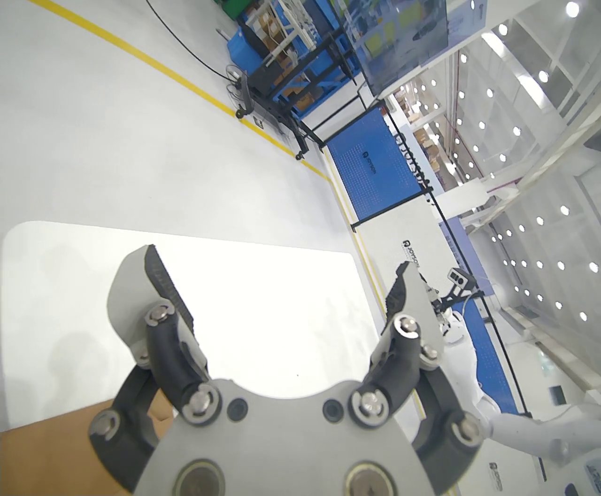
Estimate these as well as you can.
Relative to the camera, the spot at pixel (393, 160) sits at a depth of 3.261m.
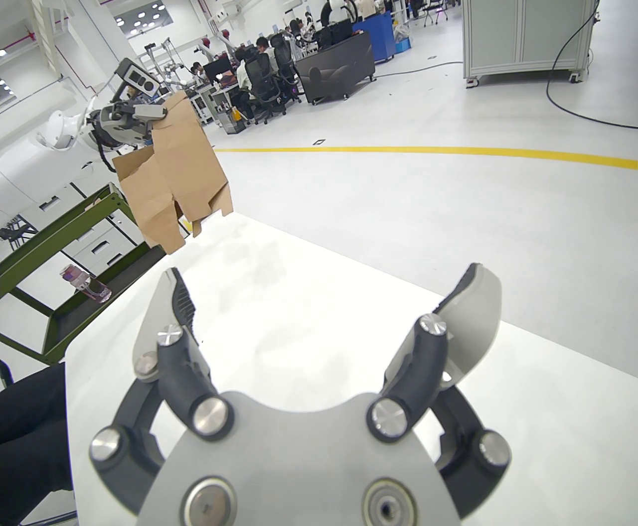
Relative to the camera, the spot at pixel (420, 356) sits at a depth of 0.067m.
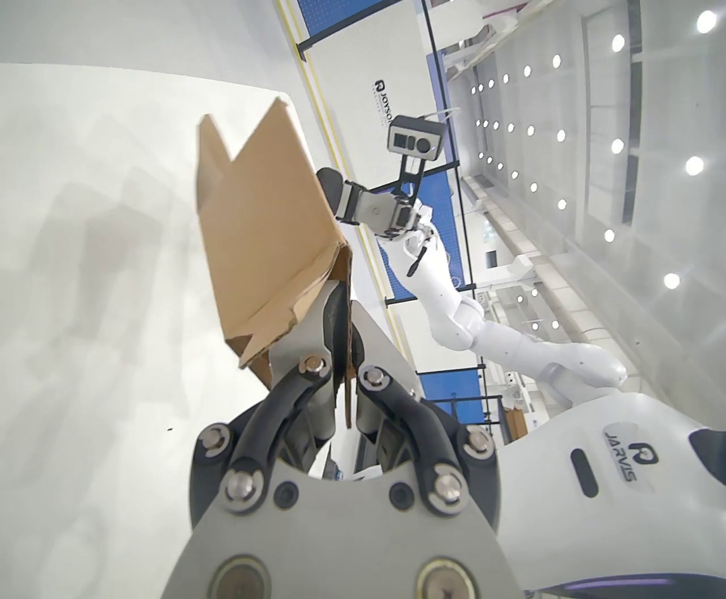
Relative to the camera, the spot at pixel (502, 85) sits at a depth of 5.151m.
